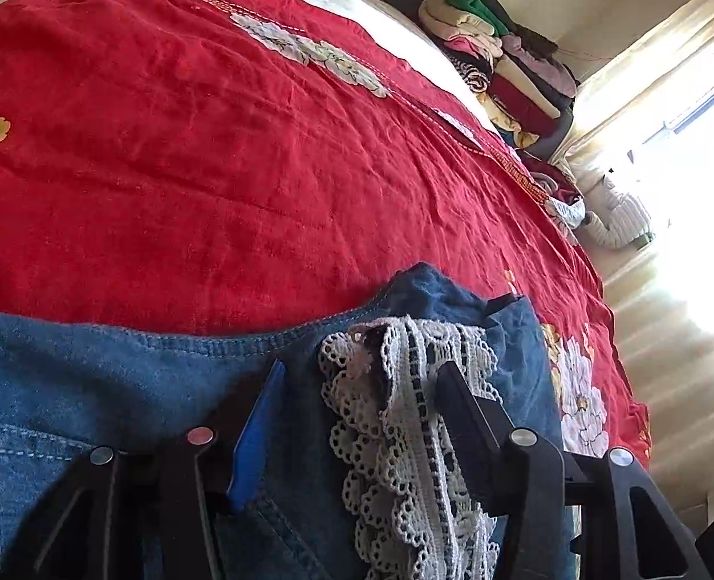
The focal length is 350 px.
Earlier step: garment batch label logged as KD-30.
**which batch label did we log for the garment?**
The logged garment batch label was KD-30.

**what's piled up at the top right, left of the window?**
a stack of folded clothes or fabric

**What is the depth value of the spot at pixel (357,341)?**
118 mm

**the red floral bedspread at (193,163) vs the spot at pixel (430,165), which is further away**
The spot at pixel (430,165)

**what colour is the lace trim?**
The lace trim is white.

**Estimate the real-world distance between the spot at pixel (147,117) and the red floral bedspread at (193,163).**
38 mm

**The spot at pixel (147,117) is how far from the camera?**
133 mm

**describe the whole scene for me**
A blue denim garment lies on a red bedspread with flower patterns, with a strip of white lace on top of it. Dark gripper jaws come in from the bottom edge on both sides. Behind the bed are a pile of folded textiles and a bright window with pale curtains.

